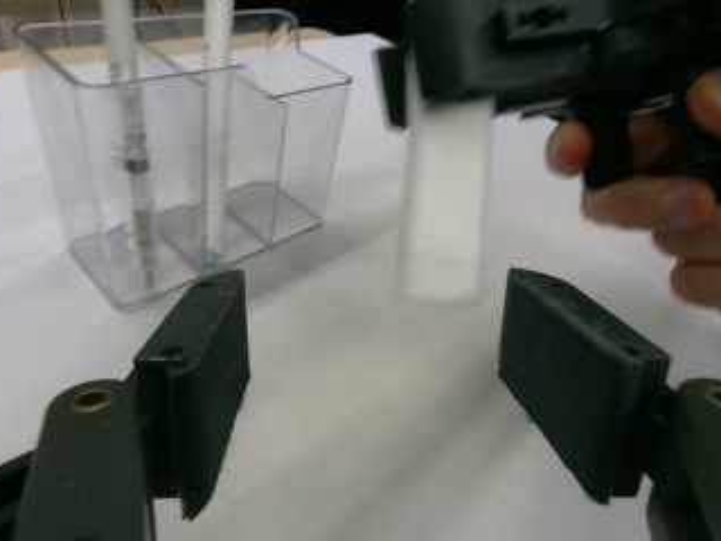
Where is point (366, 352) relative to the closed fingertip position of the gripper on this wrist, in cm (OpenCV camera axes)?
(-0.1, 3.0, 11.0)

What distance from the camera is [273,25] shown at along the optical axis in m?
0.250

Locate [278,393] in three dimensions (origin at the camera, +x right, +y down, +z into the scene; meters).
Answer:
(-0.034, 0.050, 0.197)

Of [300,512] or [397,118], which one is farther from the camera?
[300,512]

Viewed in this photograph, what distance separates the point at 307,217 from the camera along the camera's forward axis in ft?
0.895

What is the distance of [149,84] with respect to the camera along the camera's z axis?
157 mm

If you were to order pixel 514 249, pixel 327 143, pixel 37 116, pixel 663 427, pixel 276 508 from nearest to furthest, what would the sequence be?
1. pixel 663 427
2. pixel 276 508
3. pixel 37 116
4. pixel 327 143
5. pixel 514 249

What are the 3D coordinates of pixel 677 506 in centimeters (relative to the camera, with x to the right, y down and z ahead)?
(3.9, 2.9, 6.2)

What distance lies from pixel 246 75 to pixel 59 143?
0.075m

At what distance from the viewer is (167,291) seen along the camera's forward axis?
0.224 m

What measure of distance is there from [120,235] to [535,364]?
0.531ft

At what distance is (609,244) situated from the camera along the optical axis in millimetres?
340

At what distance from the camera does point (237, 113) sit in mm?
193

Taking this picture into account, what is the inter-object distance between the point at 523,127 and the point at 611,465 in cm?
45.3

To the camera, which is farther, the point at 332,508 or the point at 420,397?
the point at 420,397

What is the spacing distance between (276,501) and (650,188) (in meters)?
0.157

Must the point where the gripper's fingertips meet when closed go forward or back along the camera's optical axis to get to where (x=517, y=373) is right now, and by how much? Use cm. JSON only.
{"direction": "back", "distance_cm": 1.9}

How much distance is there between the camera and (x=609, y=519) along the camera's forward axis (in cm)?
18.7

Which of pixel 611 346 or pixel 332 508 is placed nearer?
pixel 611 346

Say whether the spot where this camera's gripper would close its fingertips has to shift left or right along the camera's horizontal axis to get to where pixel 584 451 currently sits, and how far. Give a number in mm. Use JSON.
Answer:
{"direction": "right", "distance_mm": 30}

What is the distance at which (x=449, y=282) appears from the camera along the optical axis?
130 millimetres

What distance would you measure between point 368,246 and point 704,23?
0.621ft

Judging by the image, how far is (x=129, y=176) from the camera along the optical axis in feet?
0.566

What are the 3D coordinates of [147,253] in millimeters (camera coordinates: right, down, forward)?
(-90, -7, 201)

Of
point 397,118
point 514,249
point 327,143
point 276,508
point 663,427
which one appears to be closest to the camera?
point 663,427

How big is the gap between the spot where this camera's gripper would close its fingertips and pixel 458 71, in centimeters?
5.7

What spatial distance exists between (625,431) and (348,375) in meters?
0.150
